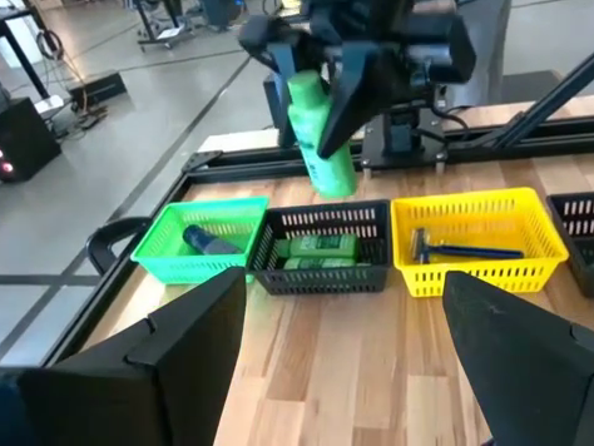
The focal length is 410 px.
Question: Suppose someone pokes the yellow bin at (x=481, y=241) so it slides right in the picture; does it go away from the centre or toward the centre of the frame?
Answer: away from the centre

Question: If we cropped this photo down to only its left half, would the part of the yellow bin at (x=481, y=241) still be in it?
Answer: no

